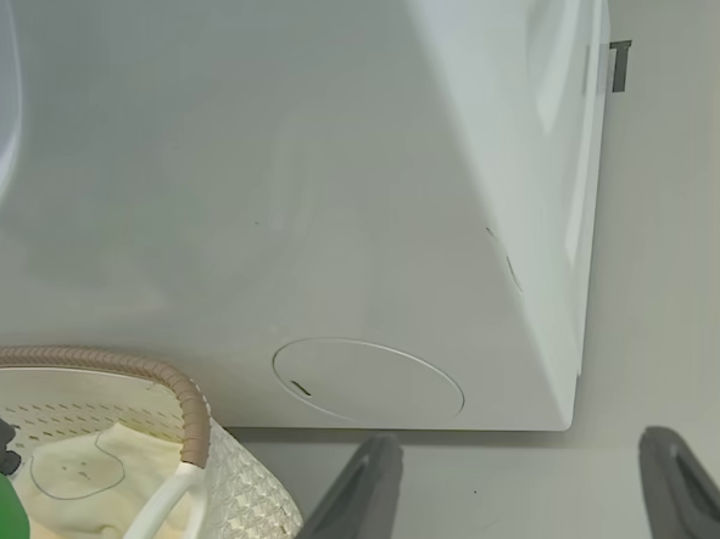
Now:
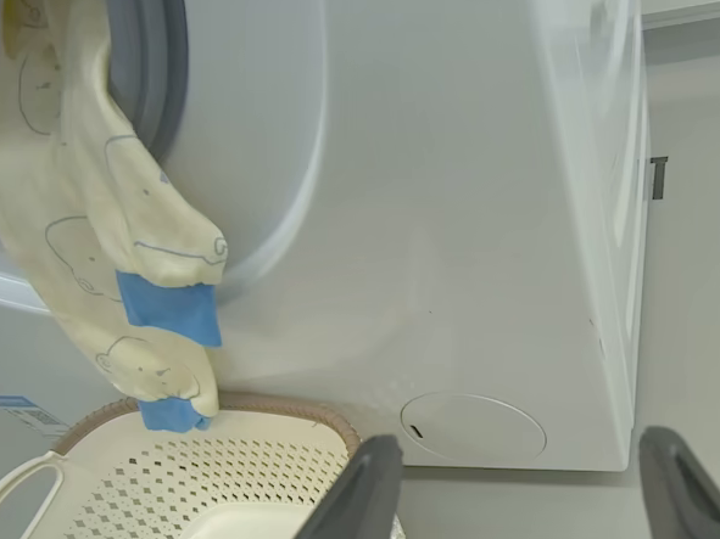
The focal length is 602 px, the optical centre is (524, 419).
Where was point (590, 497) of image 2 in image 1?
[524, 460]
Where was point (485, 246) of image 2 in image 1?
[303, 110]
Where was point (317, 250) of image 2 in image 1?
[63, 130]
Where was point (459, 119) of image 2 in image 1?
out of view
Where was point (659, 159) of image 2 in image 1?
[621, 44]
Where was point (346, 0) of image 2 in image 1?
out of view
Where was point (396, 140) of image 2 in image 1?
out of view
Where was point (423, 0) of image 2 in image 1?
out of view
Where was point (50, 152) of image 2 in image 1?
out of view
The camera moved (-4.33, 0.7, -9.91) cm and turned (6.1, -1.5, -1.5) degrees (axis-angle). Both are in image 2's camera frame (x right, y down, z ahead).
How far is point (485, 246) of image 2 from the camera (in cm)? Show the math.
In image 1: (303, 110)
Lens distortion: small
With the camera's turn undone = (303, 110) rotated by (-6.1, 1.5, 1.5) degrees = (337, 184)
Shift in x = 337 − 485 = -148 px
Pixels from centre = 337 − 524 = -187 px
Depth = (focal length × move right − pixels from centre × move ahead) / shift = (602 × (-4.33) − (-187) × (-9.91)) / (-148) = (-2606.66 − 1853.17) / (-148) = -4459.83 / (-148) = 30.1 cm
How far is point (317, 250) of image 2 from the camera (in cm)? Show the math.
In image 1: (63, 130)
Lens distortion: too large to triangulate
Depth by eye ≈ 31.8 cm
